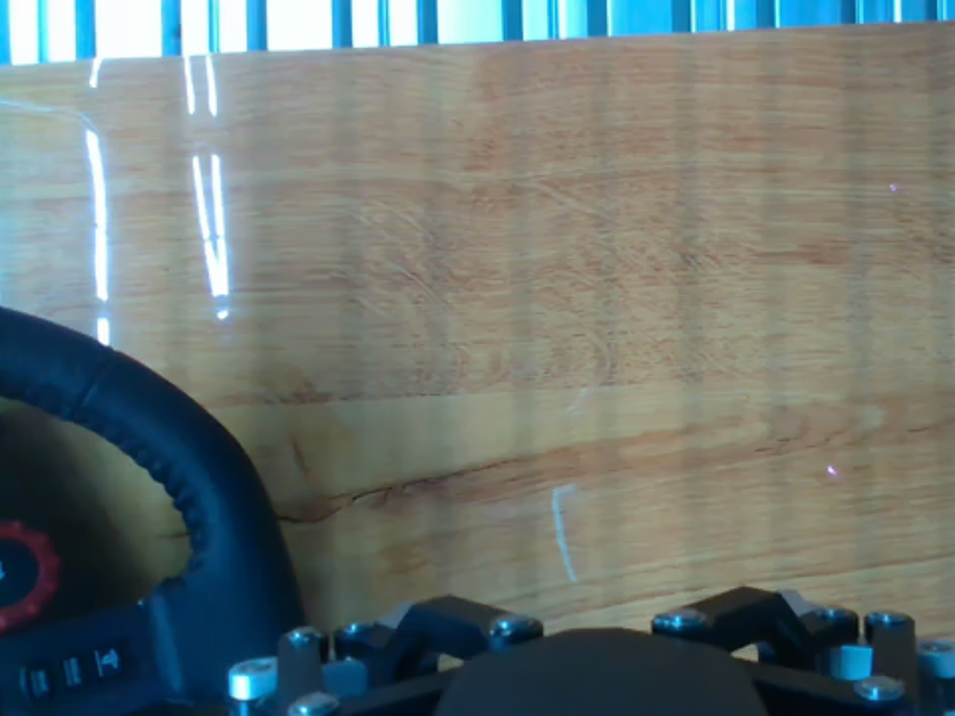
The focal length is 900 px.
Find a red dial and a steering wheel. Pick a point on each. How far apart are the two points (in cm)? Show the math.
Red dial: at (12, 553), depth ≈ 29.0 cm
Steering wheel: at (154, 649), depth ≈ 30.8 cm
Offset in the image plane ≈ 5.2 cm
Depth offset = 30.8 - 29.0 = 1.8 cm
Straight-line distance = sqrt(offset in the image plane^2 + depth offset^2) = sqrt(5.2^2 + 1.8^2) = 5.5 cm
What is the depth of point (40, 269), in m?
0.416
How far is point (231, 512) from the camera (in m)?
0.328
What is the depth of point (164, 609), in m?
0.310
